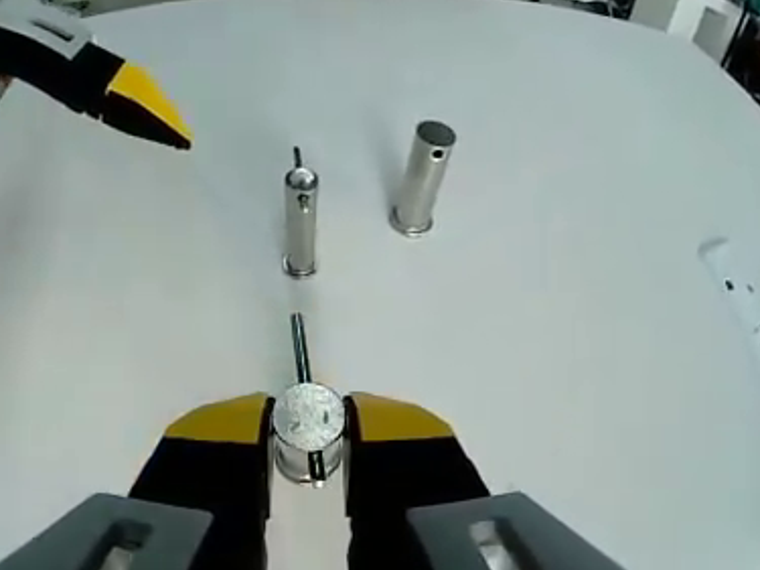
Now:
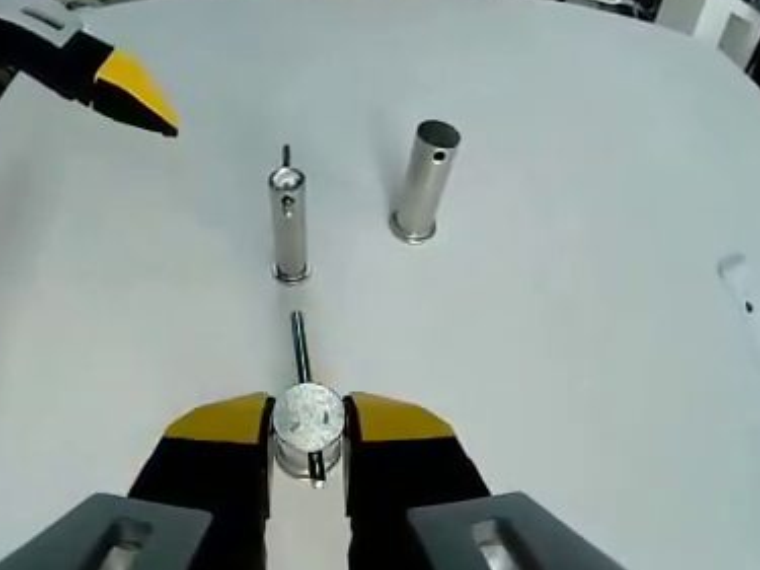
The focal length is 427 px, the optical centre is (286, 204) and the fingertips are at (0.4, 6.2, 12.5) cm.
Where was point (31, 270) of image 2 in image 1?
[41, 280]
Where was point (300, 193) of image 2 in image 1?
[314, 192]
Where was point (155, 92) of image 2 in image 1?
[166, 104]
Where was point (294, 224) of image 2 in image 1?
[307, 220]
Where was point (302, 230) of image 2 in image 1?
[313, 226]
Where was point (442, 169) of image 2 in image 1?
[439, 166]
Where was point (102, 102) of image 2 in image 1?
[112, 114]
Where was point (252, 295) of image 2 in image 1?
[250, 298]
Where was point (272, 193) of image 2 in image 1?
[288, 191]
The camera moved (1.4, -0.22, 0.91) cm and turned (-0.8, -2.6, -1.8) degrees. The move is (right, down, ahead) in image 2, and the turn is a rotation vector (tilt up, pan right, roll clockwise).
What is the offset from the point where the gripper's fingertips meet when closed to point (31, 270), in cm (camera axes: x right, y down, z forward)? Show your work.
In image 1: (41, 280)
Lens distortion: too large to triangulate
Depth ≈ 20.7 cm
Right of the camera ≈ -14.4 cm
Down from the camera ≈ 3.8 cm
Offset = (right, down, depth) − fingertips = (-14.4, 3.8, 20.7) − (0.4, 6.2, 12.5) = (-14.8, -2.4, 8.2) cm
If I closed now, would that point be between the fingertips? no
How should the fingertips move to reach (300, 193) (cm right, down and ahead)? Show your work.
In image 1: (314, 192)
Lens distortion: small
With the camera's turn undone = (314, 192) rotated by (0.8, 2.6, 1.8) degrees = (334, 187)
Disparity in x = 334 − 300 = 34 px
Pixels from centre = 334 − 286 = 48 px
Depth = (focal length × move right − pixels from centre × move ahead) / disparity = (427 × 1.4 − 48 × 0.91) / 34 = (597.8 − 43.68) / 34 = 554.12 / 34 = 16.3 cm
Right of the camera = (x − centre x) × depth / focal length = (300 − 286) × 16.3 / 427 = 0.5 cm
Down from the camera = (y − centre y) × depth / focal length = (193 − 204) × 16.3 / 427 = -0.4 cm
Offset = (right, down, depth) − fingertips = (0.5, -0.4, 16.3) − (0.4, 6.2, 12.5) = (0.1, -6.6, 3.8) cm
If I closed now, would that point be between the fingertips? no
